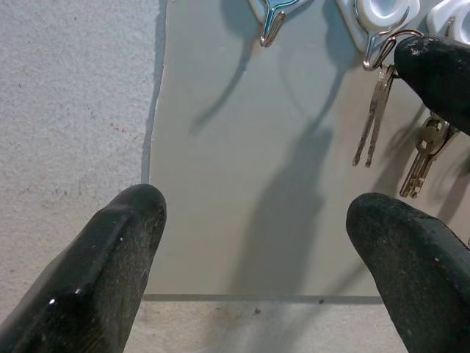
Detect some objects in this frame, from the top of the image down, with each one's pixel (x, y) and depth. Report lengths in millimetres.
1. white hook: [369, 22], 161 mm
2. white hook: [371, 38], 167 mm
3. silver key: [435, 133], 187 mm
4. grey board: [253, 147], 177 mm

